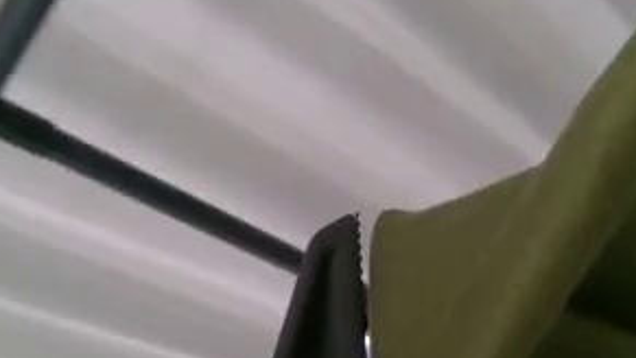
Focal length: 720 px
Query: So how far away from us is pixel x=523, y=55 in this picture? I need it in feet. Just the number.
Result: 4.2
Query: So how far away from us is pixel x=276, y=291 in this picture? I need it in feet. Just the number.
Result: 4.8
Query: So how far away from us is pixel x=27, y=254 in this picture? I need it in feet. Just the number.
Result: 4.0
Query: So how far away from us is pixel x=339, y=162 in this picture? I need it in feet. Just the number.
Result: 4.3
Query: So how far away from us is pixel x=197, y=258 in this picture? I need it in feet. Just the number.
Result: 4.4
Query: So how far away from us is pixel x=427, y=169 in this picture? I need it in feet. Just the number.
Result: 4.5
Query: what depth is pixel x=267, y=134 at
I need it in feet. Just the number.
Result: 4.1
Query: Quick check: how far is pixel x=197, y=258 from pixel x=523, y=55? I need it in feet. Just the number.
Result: 2.3
